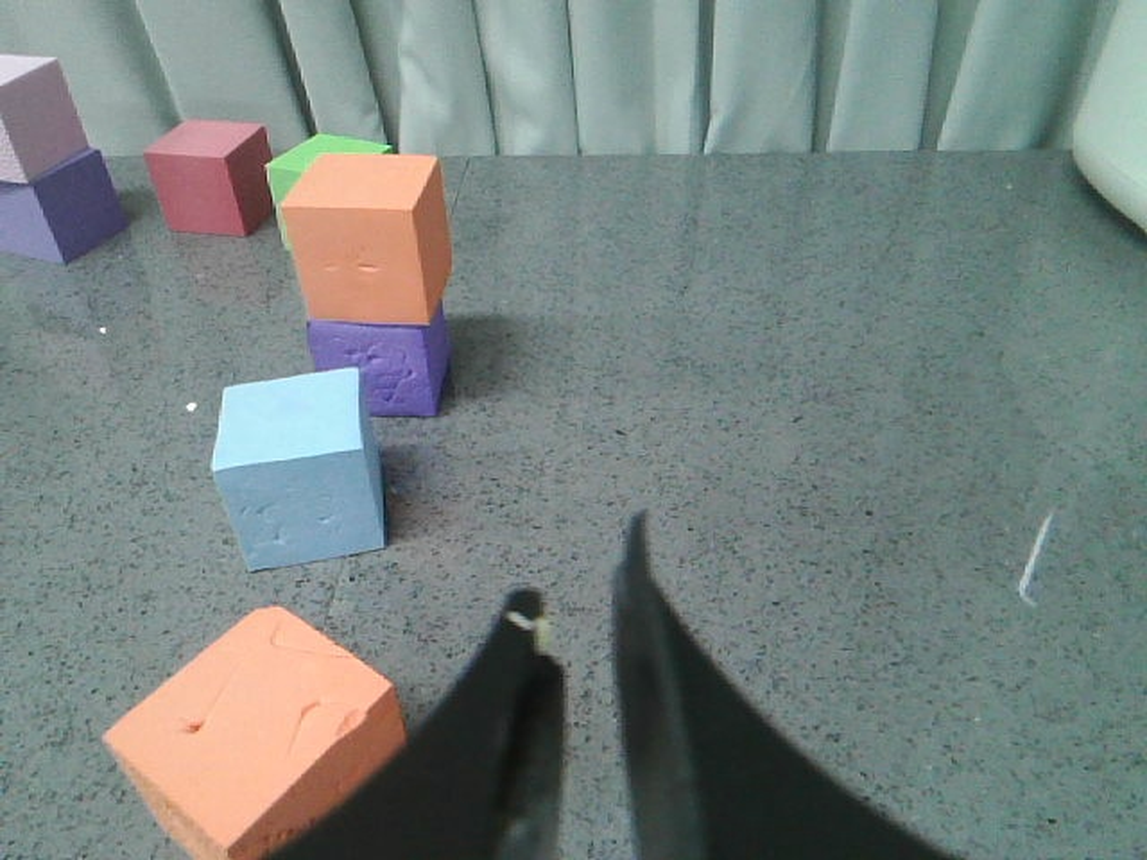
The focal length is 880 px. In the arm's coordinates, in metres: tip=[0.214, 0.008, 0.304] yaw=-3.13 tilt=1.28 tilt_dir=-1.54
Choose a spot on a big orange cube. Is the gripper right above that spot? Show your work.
Big orange cube: pixel (368, 228)
Spot straight below the gripper: below the image
Offset right in the image ≈ -0.099 m
Offset up in the image ≈ 0.293 m
Image right, in the arm's axes = (cos(yaw), sin(yaw)) = (cos(-3.13), sin(-3.13)) = (-1.000, -0.012)
Image up, in the arm's axes = (-sin(yaw), cos(yaw)) = (0.012, -1.000)
Move = offset right × image right + offset up × image up = -0.099 × (-1.000, -0.012) + 0.293 × (0.012, -1.000) = (0.103, -0.292) m
New position = tip + move = (0.214, 0.008) + (0.103, -0.292) = (0.317, -0.284) m
Length of the move = √(0.103² + (-0.292)²) = 0.310 m
Lined up (within 0.02 m)? 0.310 ≥ 0.02, so no
